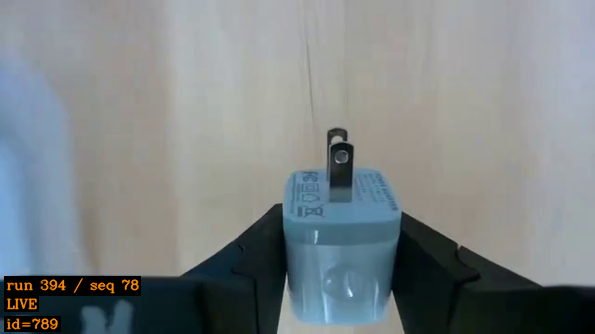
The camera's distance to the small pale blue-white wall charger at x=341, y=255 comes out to 3 in.
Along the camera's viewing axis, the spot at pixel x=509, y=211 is 6 in out.
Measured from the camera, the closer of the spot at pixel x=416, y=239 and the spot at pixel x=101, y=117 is the spot at pixel x=416, y=239.
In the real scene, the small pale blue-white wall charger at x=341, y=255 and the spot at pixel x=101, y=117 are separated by 6 in, point to point.
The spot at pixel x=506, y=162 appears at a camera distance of 6 in.
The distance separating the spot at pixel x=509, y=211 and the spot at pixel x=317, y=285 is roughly 5 in.
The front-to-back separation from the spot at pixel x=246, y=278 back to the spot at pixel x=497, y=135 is 4 in.
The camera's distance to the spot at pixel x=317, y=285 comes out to 3 in.
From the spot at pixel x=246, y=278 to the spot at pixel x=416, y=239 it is 2 in.
